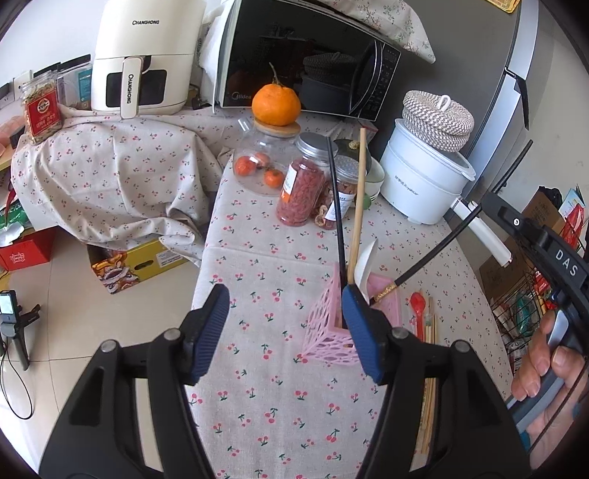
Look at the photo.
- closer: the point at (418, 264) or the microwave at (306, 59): the point at (418, 264)
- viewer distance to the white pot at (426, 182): 41.1 cm
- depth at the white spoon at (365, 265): 19.0 cm
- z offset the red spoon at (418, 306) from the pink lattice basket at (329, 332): 15.4 cm
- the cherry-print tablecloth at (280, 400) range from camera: 20.4 cm
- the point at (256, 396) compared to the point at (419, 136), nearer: the point at (256, 396)
